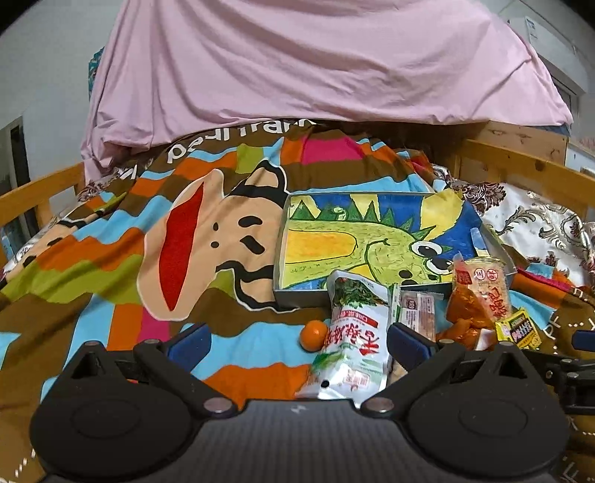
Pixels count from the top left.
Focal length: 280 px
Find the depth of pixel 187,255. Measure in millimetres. 401 millimeters.
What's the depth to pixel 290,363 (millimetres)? 264 millimeters.
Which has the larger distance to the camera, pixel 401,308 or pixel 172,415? Pixel 401,308.
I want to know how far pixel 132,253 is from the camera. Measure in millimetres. 339 millimeters.
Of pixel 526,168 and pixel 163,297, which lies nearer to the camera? Pixel 163,297.
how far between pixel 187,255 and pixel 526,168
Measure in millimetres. 715 millimeters.
